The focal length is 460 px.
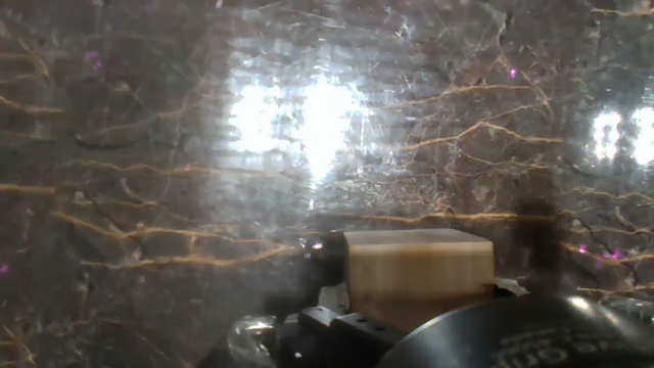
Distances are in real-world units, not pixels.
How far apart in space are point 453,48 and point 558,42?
6.4 cm

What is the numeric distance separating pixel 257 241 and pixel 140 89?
4.57 inches

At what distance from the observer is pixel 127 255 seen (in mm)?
282

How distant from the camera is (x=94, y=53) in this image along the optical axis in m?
0.280

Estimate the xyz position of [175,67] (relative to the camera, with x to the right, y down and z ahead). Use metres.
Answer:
(-0.096, -0.072, 0.281)

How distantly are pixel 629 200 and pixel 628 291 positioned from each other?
56 mm

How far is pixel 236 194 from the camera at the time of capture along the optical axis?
0.927 ft

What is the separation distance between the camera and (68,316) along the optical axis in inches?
11.09

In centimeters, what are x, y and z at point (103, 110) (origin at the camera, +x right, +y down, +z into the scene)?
(-13.9, -4.6, 28.1)

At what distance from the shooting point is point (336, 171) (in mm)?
283

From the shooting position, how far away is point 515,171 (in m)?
0.284

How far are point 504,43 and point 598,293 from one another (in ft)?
0.537

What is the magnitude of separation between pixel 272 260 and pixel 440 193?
0.364 feet

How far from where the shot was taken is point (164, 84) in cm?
28.1

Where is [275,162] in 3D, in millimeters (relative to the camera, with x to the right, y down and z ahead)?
(-36, -15, 283)

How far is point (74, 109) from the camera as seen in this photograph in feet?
0.921

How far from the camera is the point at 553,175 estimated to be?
0.932ft

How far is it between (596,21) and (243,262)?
26.0 cm
